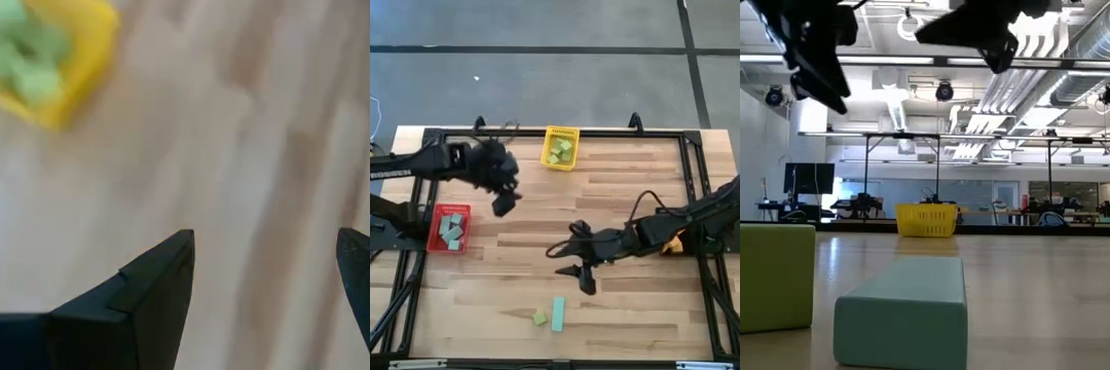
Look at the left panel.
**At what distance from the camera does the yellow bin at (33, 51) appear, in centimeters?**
~32.2 centimeters

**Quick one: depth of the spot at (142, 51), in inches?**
~13.6 inches

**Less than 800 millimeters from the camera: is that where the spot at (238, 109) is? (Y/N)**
Y

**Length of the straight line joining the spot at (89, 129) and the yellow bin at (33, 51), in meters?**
~0.083 meters

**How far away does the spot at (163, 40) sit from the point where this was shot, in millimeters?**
~350 millimeters

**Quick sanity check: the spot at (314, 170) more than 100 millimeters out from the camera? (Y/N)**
Y

